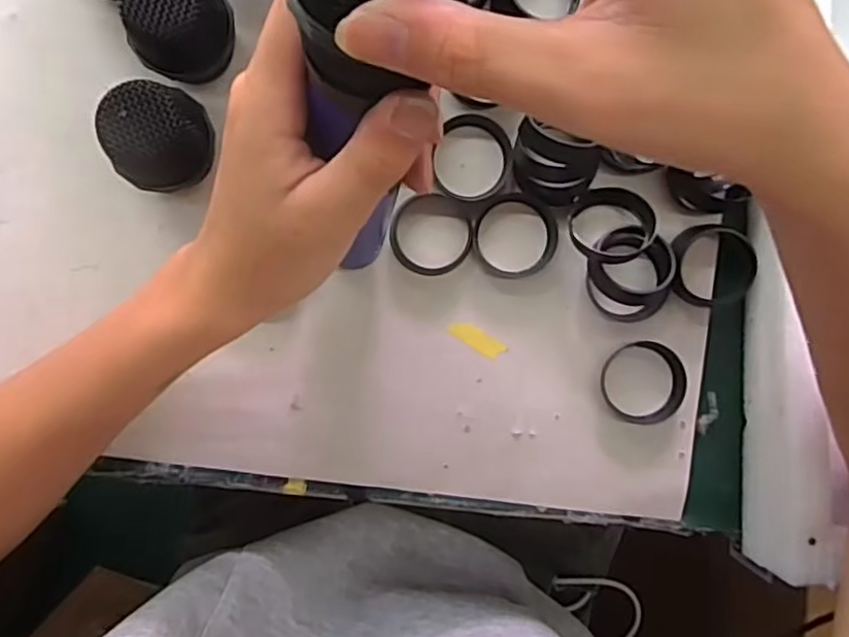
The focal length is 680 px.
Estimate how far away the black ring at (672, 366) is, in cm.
36.1
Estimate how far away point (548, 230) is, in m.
0.35
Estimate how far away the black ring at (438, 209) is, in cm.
35.4
